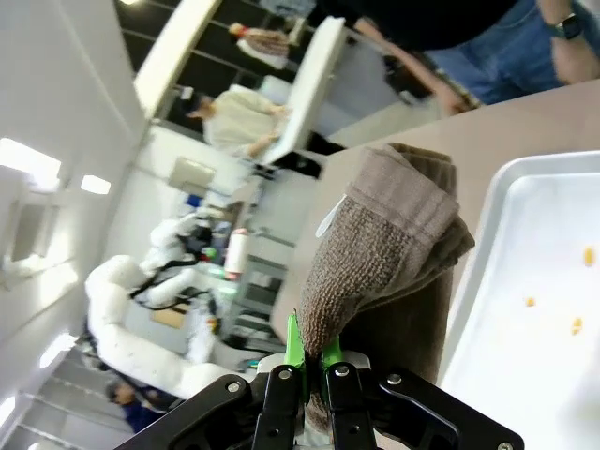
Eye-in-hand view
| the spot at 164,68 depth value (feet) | 15.6 |
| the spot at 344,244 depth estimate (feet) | 0.4 |
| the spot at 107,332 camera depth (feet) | 2.6 |
